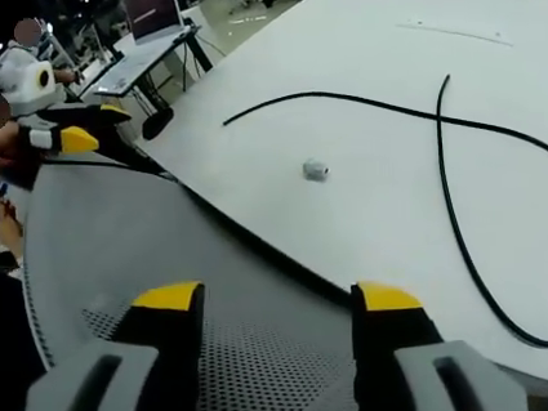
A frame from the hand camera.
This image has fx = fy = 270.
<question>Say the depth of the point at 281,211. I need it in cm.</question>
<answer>35.3 centimetres</answer>
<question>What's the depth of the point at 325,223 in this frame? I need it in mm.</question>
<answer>319 millimetres</answer>
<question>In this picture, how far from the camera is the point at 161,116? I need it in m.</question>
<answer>0.618 metres</answer>
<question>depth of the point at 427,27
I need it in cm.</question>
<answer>44.9 centimetres</answer>
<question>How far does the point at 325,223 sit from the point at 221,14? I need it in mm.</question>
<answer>5336 millimetres</answer>
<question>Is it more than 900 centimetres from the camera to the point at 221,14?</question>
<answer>no</answer>
